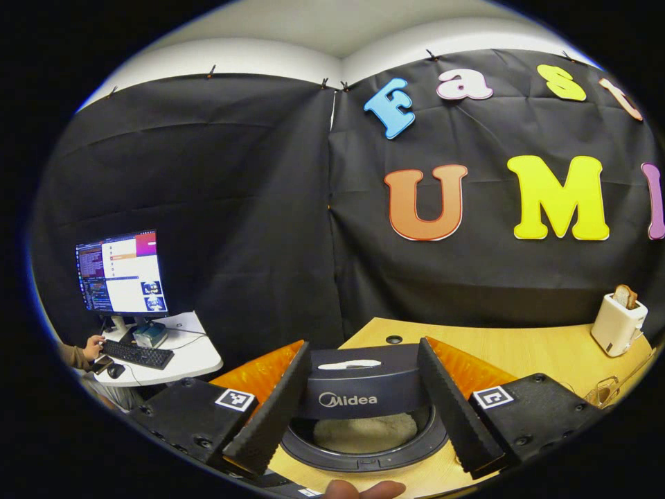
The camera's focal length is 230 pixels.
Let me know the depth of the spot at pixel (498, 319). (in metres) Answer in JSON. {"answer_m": 0.537}
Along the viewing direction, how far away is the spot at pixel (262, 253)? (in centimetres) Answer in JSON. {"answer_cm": 87.4}
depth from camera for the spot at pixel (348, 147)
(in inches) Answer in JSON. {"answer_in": 34.6}
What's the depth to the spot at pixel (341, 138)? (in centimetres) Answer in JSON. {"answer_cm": 89.6}
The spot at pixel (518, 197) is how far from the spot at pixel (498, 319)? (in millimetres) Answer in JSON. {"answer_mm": 451}
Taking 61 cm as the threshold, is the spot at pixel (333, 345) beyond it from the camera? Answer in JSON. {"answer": true}
